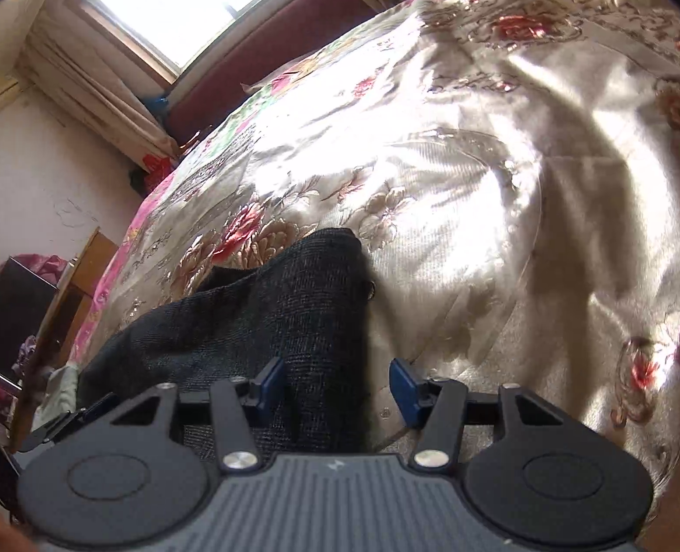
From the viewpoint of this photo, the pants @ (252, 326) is 203mm away.
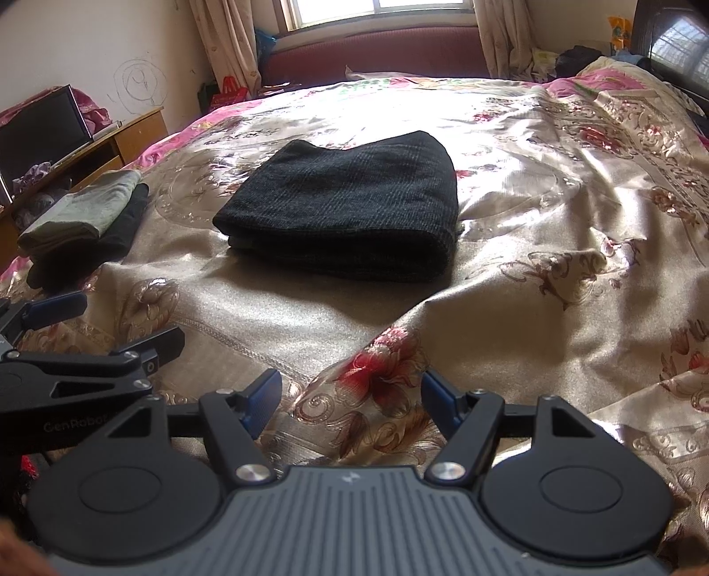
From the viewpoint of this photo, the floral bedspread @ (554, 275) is 208mm away.
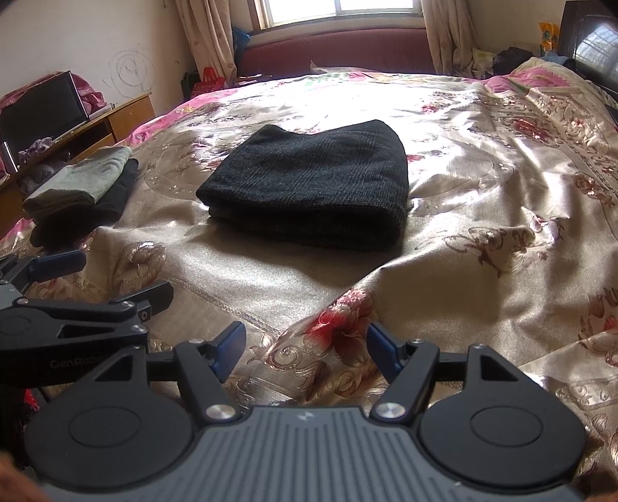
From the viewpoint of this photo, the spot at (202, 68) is 2029mm away.
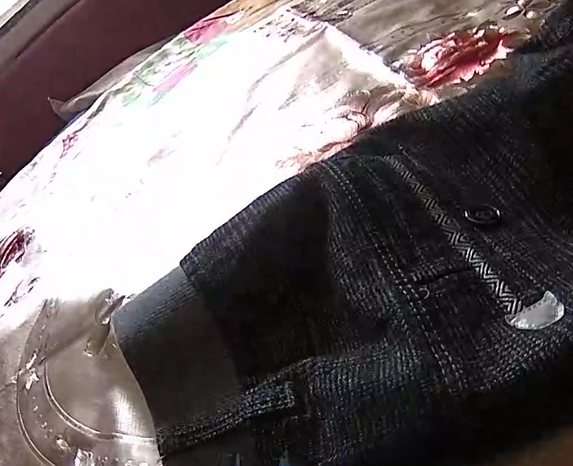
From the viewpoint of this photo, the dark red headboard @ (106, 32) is 1947mm away.
